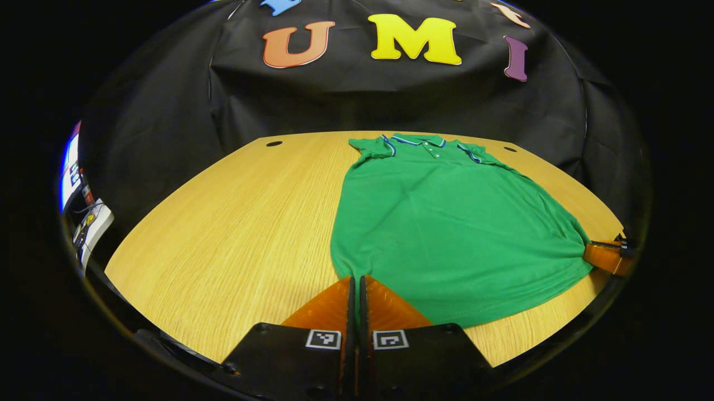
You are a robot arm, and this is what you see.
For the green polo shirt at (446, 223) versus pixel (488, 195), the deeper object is pixel (488, 195).
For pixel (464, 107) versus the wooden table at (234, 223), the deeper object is pixel (464, 107).
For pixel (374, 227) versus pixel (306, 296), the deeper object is pixel (374, 227).
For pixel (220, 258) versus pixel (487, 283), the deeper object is pixel (220, 258).
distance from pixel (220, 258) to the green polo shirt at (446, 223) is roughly 27.5 centimeters
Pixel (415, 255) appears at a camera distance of 16.0 centimeters.
